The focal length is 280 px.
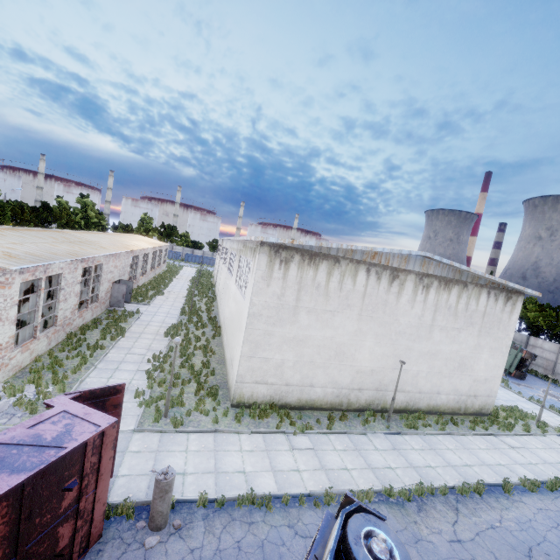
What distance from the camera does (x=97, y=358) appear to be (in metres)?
15.6

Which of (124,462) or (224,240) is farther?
(224,240)

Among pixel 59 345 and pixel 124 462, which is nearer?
pixel 124 462

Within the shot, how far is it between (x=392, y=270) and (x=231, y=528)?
40.0 ft

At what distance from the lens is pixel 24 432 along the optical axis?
5641mm

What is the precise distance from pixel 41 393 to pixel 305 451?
11.2 m

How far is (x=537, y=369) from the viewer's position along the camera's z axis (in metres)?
29.7

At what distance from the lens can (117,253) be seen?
24.9 meters

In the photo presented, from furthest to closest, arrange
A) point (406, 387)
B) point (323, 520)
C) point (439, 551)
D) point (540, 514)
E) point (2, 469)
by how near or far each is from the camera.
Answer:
point (406, 387), point (540, 514), point (439, 551), point (323, 520), point (2, 469)

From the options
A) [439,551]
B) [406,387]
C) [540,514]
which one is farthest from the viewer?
[406,387]

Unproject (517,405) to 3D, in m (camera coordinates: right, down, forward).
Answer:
(17.17, 9.07, 20.23)

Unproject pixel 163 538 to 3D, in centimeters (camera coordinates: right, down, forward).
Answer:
(-297, 657, 711)

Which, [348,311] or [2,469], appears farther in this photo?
[348,311]

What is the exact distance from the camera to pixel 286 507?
28.4 ft

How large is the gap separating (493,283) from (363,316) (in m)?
8.35

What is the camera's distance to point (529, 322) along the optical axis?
3231 centimetres

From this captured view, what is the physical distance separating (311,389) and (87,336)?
1474cm

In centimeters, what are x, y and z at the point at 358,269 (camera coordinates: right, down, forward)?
(388, -54, 1388)

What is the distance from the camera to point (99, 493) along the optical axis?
644 cm

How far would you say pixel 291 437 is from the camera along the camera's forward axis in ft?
39.3

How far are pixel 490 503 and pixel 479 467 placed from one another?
2.19 m

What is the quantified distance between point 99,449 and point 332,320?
10.3m

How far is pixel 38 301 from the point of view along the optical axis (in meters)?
13.9
